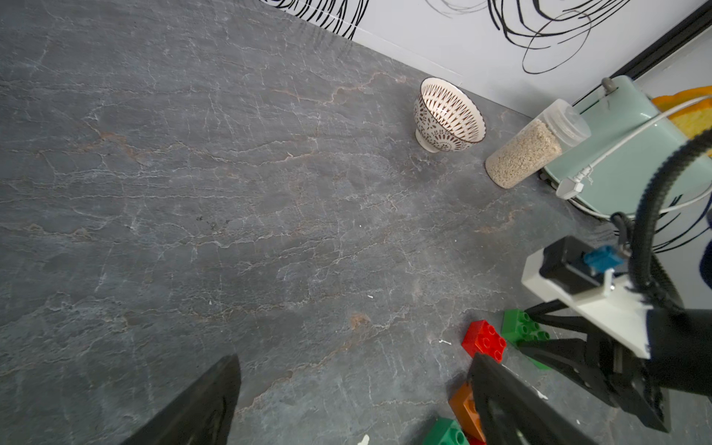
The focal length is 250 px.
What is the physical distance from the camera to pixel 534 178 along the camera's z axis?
488 mm

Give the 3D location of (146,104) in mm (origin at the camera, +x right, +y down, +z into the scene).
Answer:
(-195, -106, 233)

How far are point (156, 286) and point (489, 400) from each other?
21.2 cm

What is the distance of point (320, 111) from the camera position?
0.326 meters

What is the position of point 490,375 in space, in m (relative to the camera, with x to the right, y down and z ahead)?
(0.045, 0.046, 0.081)

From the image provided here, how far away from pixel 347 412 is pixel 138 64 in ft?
1.179

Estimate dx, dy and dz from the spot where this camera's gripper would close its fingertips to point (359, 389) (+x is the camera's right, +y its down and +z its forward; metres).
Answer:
(0.005, 0.076, 0.109)

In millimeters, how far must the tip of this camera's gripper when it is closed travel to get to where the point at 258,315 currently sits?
129

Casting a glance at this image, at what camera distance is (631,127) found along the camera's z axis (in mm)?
379

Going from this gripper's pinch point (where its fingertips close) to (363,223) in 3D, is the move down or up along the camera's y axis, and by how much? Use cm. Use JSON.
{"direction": "up", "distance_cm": 5.2}

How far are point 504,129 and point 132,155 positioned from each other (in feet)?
2.020

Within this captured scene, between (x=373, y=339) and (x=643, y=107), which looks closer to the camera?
(x=373, y=339)

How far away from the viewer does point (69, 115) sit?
20.4 cm

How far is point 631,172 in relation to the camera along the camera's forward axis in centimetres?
41.9

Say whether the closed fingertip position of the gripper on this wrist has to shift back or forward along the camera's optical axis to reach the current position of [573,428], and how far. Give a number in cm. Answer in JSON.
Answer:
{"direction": "back", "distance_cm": 3.6}

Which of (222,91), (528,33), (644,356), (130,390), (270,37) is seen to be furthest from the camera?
(528,33)

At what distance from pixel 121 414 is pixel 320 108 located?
32.2 centimetres

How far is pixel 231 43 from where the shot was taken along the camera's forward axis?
1.021 feet

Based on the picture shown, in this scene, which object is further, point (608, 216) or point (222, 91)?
point (608, 216)

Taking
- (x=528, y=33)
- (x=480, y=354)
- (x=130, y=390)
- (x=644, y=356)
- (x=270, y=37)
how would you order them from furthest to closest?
(x=528, y=33)
(x=270, y=37)
(x=644, y=356)
(x=130, y=390)
(x=480, y=354)

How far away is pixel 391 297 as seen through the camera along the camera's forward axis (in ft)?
0.827

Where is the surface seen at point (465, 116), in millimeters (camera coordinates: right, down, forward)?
(174, -157, 386)

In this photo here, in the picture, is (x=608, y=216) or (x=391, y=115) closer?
(x=391, y=115)

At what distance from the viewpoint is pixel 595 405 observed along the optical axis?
30.4 cm

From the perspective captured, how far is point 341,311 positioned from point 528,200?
41.0 centimetres

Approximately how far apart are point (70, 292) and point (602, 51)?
2.958 ft

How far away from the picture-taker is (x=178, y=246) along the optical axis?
19.5 centimetres
